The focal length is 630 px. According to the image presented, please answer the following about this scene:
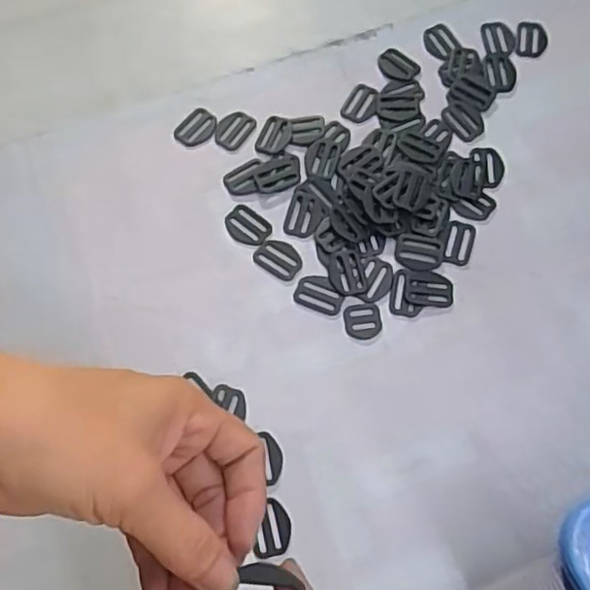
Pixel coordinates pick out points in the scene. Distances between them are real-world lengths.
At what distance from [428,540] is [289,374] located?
128 mm

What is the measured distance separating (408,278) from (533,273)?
83mm

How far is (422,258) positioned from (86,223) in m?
0.24

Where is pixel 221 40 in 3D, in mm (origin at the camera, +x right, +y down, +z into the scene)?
(-57, -199, 490)

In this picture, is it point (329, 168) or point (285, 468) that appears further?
point (329, 168)

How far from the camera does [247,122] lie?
467 mm

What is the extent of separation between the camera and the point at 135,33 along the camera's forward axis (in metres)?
0.50

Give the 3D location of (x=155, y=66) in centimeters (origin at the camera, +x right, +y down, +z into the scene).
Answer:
(-10.8, -17.7, 48.5)

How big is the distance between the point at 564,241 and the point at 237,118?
0.818ft

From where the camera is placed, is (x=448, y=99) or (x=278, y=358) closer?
(x=278, y=358)

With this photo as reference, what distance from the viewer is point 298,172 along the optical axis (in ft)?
1.48

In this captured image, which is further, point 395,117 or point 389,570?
point 395,117

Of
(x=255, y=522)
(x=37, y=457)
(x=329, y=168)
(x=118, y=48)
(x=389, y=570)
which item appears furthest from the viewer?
(x=118, y=48)

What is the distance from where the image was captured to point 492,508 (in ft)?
1.21

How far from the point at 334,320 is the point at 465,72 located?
0.22m

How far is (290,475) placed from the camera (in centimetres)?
38.2

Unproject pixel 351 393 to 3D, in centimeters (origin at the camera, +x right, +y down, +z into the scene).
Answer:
(3.6, 6.2, 39.7)

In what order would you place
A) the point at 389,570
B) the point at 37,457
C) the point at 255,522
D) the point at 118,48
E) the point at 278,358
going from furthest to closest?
the point at 118,48, the point at 278,358, the point at 389,570, the point at 255,522, the point at 37,457

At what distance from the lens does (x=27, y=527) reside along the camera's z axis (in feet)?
1.22

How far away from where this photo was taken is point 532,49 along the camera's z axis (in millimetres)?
479

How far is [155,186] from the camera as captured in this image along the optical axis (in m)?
0.46

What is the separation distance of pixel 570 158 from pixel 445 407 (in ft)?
0.68

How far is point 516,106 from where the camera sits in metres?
0.47
